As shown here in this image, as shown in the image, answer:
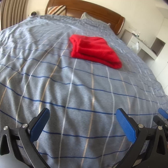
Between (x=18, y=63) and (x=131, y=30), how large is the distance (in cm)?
240.6

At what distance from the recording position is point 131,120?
0.070 m

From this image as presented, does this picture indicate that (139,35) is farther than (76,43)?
Yes

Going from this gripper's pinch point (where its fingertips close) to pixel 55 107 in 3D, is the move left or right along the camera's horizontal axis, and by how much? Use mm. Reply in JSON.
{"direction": "left", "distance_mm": 46}

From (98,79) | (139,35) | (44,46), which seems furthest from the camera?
(139,35)

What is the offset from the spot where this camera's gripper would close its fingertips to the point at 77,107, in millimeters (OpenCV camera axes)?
(-9, 5, 9)

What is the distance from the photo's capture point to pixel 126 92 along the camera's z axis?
19.6 centimetres

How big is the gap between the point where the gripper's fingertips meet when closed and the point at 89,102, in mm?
25

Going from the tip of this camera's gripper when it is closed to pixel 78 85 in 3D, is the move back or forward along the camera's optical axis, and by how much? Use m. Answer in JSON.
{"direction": "forward", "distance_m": 0.036}

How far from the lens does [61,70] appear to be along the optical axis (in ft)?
0.590

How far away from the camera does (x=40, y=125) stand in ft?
0.231

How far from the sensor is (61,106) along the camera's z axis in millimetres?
132

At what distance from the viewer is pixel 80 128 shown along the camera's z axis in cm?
12.5

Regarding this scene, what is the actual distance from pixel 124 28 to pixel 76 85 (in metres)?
2.233

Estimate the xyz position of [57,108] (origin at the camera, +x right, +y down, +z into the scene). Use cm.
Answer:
(-4.6, 4.2, 12.8)

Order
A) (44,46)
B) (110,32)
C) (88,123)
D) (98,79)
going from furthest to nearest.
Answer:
(110,32)
(44,46)
(98,79)
(88,123)

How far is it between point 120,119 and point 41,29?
0.593m

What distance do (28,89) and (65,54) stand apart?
0.528 ft

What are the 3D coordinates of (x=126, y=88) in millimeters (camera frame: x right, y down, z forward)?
(121, 12, 206)

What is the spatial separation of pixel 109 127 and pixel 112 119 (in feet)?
0.063

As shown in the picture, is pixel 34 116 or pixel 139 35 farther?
pixel 139 35

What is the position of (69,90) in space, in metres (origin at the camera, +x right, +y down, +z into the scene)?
(-0.028, 0.012, 0.154)

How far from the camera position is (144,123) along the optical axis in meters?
0.165

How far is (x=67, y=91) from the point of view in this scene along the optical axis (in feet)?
0.495

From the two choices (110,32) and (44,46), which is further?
(110,32)

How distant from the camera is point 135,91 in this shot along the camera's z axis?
0.216m

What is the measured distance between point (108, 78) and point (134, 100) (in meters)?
0.100
